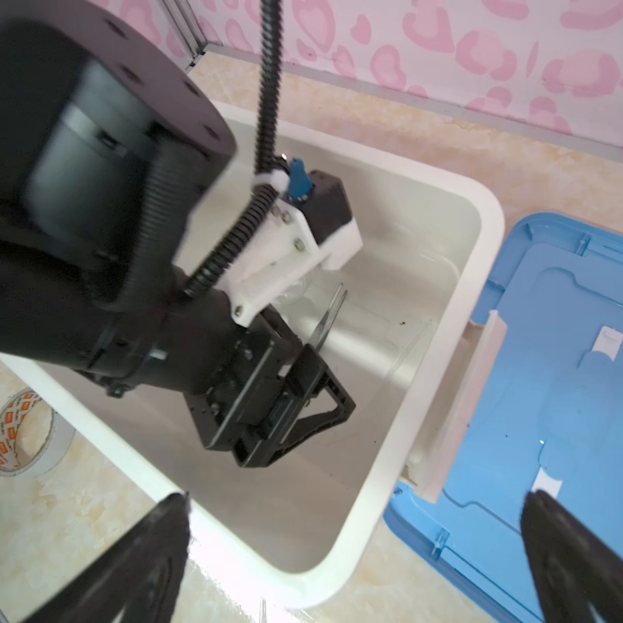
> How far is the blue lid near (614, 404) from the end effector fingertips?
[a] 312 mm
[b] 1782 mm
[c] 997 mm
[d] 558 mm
a
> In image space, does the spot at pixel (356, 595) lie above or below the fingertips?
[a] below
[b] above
a
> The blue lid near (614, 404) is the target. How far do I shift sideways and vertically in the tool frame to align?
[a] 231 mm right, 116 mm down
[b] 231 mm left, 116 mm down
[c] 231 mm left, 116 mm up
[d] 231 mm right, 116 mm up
a
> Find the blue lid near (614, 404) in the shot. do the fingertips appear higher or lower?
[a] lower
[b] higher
a
